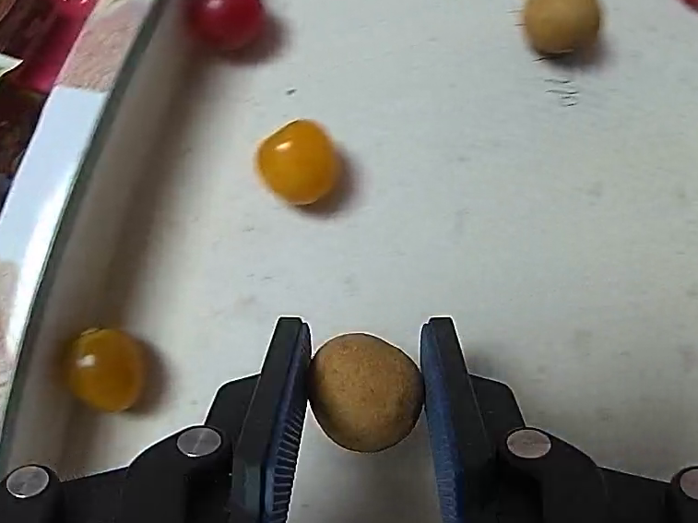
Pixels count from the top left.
**For a 0.04 metres opening, is the yellow cherry tomato seen at 296,160 narrow enough?**
yep

**If I'm looking through this camera, how far away is the yellow cherry tomato seen at 296,160?**
0.143 metres

**what is distance of the red tomato seen at 224,14 to the camera**
0.158 metres

**I need the actual distance from the red tomato seen at 224,14 to the yellow cherry tomato seen at 296,160, not the on-screen one.**
0.052 metres

